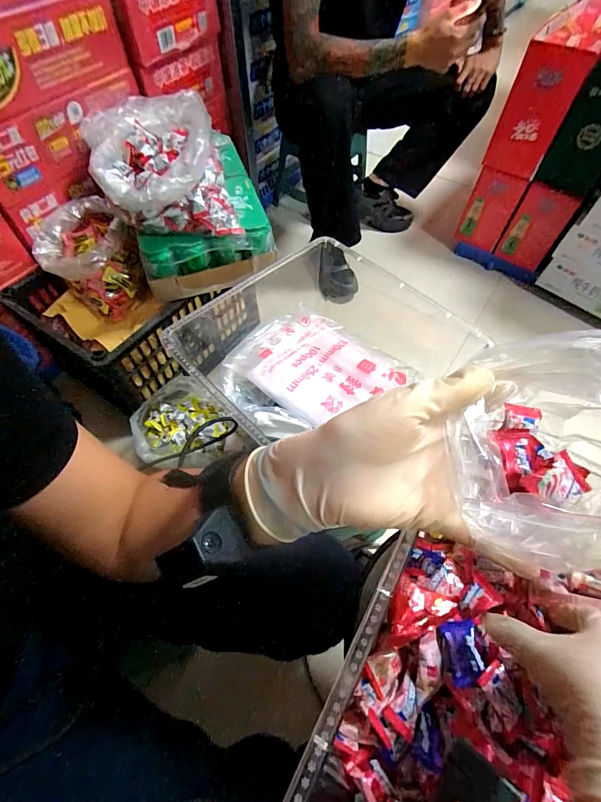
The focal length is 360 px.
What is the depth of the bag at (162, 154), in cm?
66.0
